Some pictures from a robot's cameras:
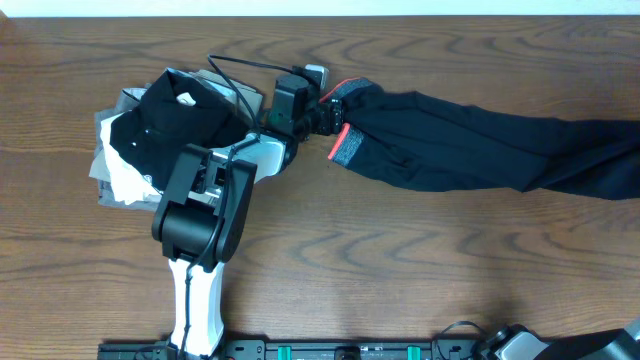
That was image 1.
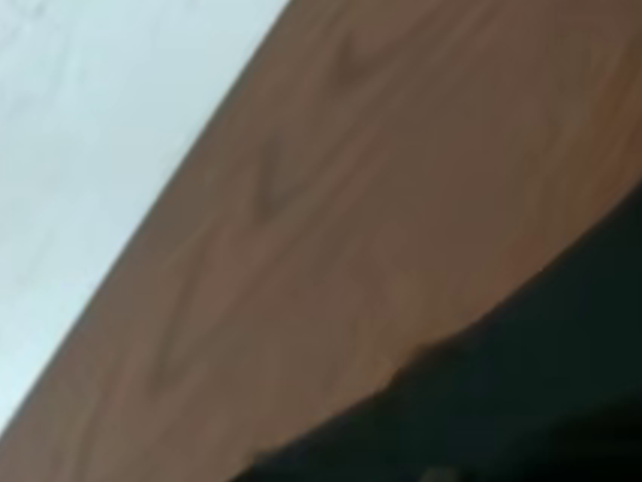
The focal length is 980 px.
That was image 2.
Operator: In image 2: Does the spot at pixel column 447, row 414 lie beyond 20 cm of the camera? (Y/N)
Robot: Y
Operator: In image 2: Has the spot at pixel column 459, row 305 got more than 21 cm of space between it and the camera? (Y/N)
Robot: Y
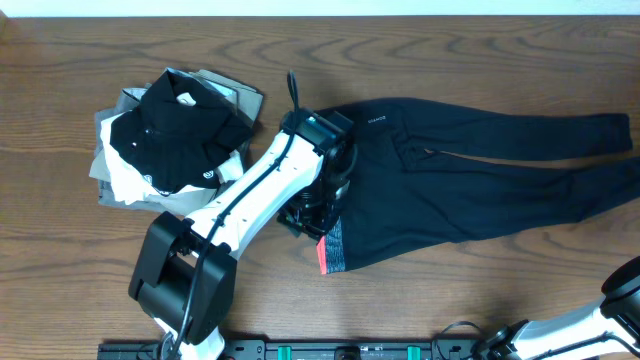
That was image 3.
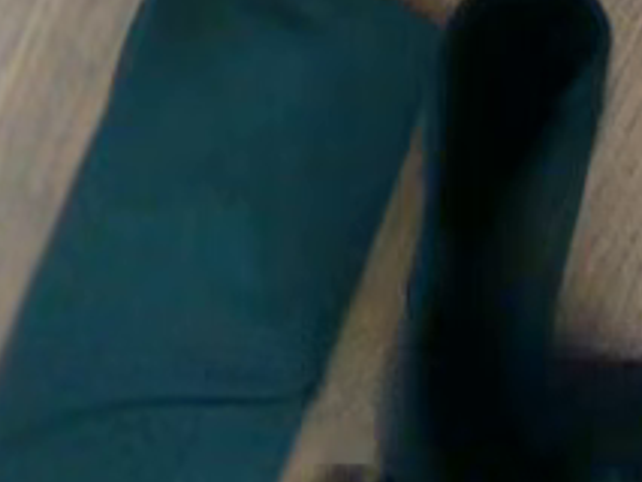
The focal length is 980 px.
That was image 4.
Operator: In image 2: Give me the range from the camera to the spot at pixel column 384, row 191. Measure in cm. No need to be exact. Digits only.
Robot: 51
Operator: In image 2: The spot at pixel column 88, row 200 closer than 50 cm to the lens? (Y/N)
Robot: N
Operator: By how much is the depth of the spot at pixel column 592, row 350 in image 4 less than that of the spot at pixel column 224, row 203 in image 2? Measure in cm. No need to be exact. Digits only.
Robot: 38
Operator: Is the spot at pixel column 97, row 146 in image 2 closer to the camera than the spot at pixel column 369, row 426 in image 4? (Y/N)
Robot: N
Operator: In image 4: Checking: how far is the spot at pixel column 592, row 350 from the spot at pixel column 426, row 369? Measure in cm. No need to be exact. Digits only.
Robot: 4
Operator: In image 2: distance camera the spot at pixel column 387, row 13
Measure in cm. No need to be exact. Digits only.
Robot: 53
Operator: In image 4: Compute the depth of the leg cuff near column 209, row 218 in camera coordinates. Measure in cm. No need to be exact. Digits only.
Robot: 29
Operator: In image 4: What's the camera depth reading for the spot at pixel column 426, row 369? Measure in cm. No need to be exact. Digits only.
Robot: 26
